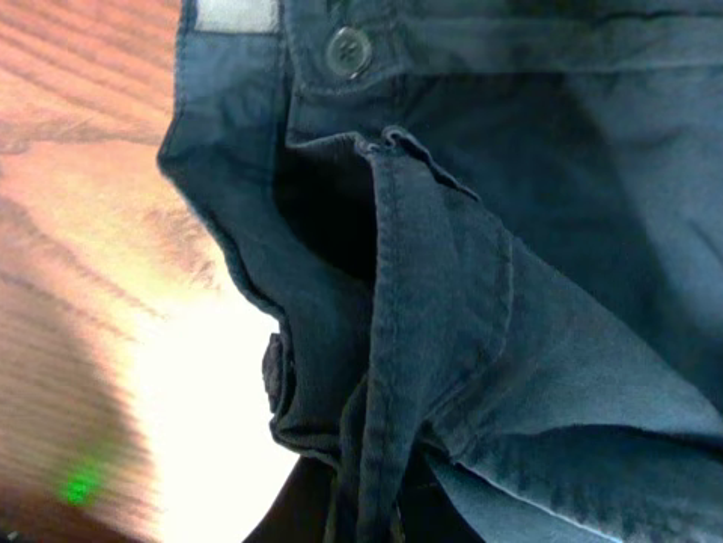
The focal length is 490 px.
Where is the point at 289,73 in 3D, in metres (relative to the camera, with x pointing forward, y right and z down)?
(0.180, -0.026, -0.073)

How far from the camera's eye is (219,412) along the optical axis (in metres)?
0.215

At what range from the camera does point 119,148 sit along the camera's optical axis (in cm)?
19.0

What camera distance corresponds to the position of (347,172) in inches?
7.24

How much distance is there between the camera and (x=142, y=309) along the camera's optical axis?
205mm

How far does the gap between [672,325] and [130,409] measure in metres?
0.238

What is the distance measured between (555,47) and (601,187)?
0.056 m

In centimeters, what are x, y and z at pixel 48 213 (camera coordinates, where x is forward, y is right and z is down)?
(19.7, -12.7, -2.4)

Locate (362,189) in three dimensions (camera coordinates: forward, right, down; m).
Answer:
(0.183, 0.000, -0.031)

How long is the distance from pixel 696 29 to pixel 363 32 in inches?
4.83

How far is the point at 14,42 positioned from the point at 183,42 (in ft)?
0.218

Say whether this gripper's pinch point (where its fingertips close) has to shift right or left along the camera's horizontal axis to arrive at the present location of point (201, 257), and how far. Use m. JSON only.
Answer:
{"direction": "left", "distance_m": 0.064}

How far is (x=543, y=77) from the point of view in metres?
0.184

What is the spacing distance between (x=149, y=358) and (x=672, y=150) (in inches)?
9.04

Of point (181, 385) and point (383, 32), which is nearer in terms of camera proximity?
point (383, 32)

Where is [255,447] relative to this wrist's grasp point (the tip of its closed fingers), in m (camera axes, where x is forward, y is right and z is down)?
(0.124, -0.047, 0.045)

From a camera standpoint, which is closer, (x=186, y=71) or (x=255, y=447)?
(x=186, y=71)

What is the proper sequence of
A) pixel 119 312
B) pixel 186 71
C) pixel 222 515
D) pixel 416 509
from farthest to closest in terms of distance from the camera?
pixel 222 515 > pixel 119 312 > pixel 186 71 > pixel 416 509

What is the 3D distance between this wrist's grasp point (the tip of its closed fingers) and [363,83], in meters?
0.135

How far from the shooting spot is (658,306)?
0.204 meters

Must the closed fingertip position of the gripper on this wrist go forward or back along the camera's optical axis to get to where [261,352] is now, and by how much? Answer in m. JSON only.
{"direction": "forward", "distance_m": 0.113}

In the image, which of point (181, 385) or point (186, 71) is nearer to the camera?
point (186, 71)

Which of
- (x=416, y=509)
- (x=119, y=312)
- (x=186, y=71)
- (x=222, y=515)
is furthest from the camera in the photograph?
(x=222, y=515)

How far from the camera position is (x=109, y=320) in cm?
20.7

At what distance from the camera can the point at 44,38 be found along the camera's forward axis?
0.182 metres

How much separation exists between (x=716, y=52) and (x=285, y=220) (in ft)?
0.564

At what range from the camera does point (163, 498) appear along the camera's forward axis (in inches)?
8.89
